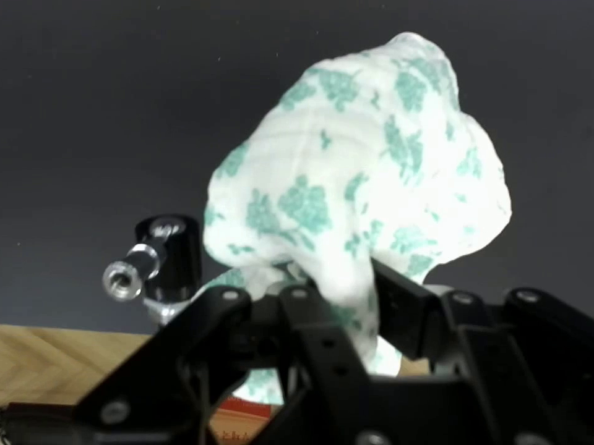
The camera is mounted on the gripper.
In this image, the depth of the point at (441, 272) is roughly 51.7 cm.
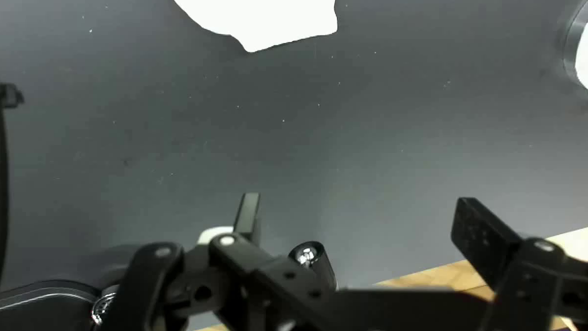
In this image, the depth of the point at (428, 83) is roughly 44.0 cm.
